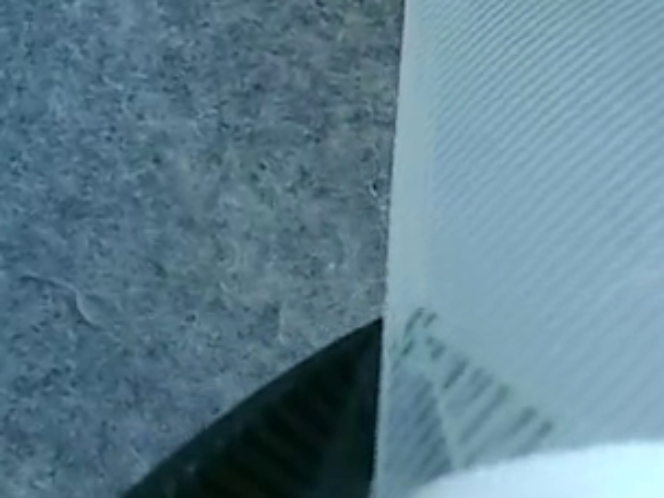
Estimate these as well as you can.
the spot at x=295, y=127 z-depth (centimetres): 24.8
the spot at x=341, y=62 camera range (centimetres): 24.5
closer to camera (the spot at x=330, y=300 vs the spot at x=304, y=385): spot at x=304, y=385
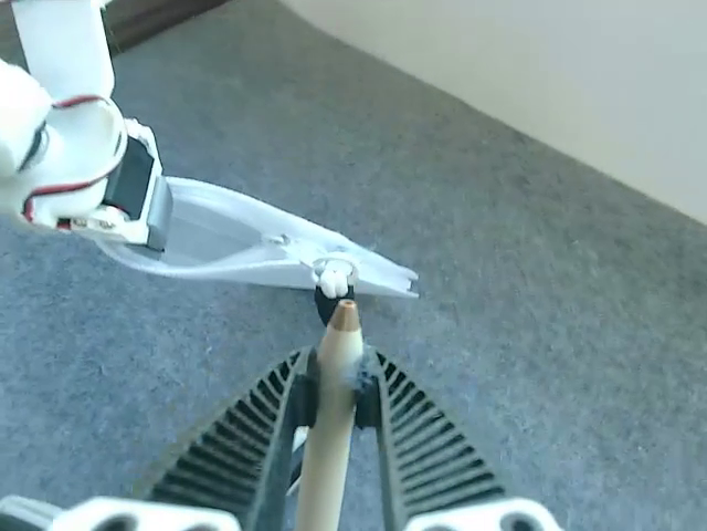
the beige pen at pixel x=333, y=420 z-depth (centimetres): 12.4
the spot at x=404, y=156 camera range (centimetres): 52.6
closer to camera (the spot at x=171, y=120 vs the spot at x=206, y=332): spot at x=206, y=332
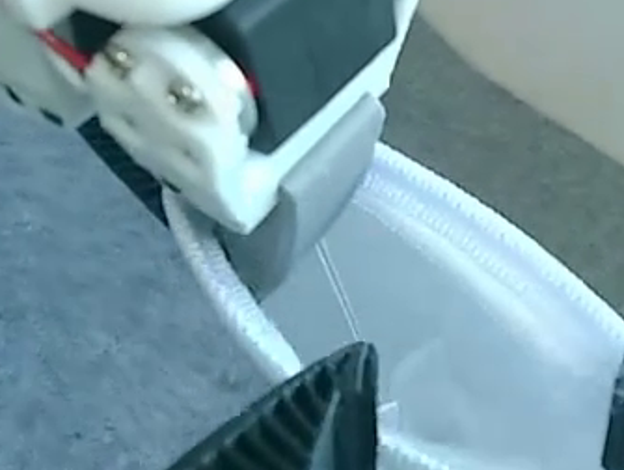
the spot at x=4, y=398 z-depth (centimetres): 35.6
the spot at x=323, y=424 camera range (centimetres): 11.0
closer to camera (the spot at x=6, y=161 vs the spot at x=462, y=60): spot at x=6, y=161
